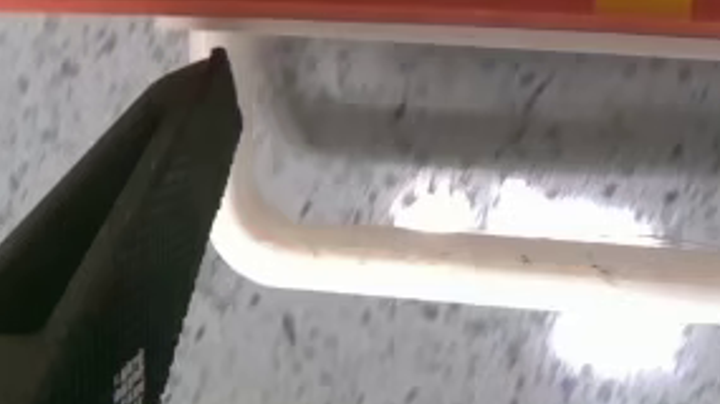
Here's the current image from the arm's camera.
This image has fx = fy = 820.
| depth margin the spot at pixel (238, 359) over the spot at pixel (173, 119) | 10.7 cm |
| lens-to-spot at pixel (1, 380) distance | 7.5 cm |
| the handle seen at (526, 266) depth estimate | 17.1 cm |
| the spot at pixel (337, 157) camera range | 18.8 cm |
